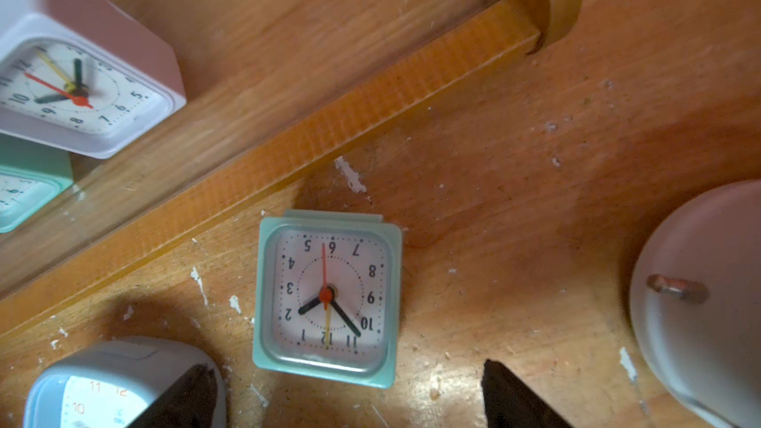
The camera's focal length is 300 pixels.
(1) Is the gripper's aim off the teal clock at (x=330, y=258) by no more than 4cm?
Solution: Yes
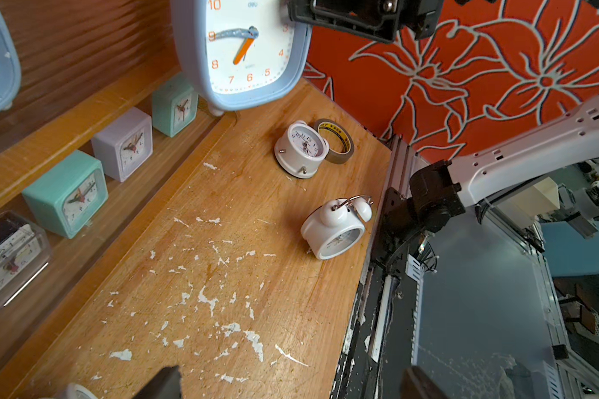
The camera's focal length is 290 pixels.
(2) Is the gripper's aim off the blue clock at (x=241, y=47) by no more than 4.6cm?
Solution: No
